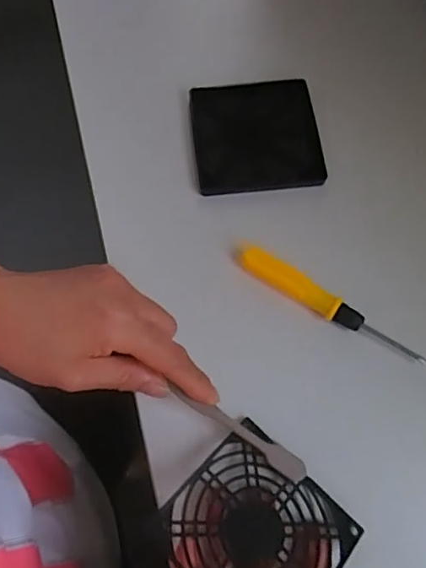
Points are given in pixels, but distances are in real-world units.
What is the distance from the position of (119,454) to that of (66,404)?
0.085 meters

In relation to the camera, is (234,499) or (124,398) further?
(124,398)

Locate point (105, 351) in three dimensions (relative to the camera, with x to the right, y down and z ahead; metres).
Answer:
(-0.060, 0.037, 0.296)

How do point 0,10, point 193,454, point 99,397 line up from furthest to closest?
point 0,10, point 99,397, point 193,454

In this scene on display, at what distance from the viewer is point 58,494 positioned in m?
0.424

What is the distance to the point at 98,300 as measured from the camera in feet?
0.965

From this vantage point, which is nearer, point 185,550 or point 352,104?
point 185,550

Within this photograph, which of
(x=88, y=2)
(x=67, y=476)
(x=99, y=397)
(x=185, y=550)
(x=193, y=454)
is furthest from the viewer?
(x=99, y=397)

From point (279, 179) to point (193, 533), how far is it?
9.70 inches

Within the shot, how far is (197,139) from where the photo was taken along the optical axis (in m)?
0.419

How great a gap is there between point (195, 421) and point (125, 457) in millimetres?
323

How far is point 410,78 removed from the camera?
569 mm

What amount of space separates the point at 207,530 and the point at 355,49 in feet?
1.627

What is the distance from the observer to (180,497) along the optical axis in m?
0.311

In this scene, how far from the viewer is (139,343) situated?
0.985 feet

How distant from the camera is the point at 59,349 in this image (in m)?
0.292

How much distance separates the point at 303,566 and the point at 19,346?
198 millimetres

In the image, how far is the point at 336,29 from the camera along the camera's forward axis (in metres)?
0.557

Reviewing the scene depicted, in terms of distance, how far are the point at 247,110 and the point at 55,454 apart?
32.3 centimetres

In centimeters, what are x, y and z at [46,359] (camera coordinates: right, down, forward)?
(-9.1, 4.1, 29.2)

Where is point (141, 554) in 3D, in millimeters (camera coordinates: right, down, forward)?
(-81, 301, 616)

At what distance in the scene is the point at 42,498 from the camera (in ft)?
1.329

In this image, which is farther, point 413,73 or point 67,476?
point 413,73
